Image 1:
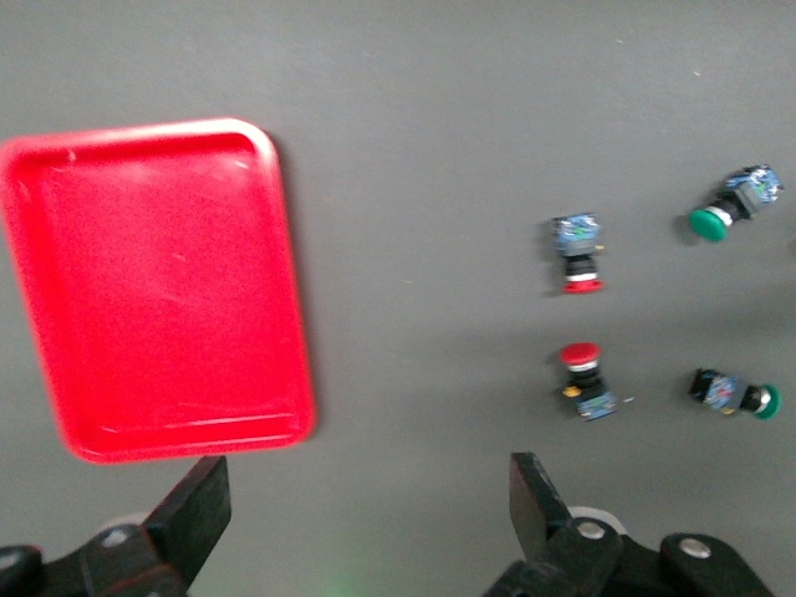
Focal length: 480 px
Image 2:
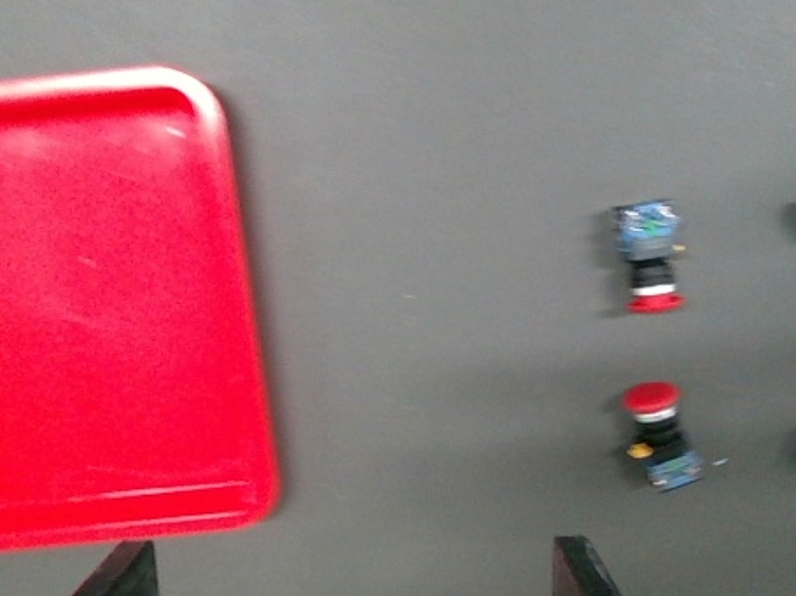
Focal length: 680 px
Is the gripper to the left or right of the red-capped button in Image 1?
Left
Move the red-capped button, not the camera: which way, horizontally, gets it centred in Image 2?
Left
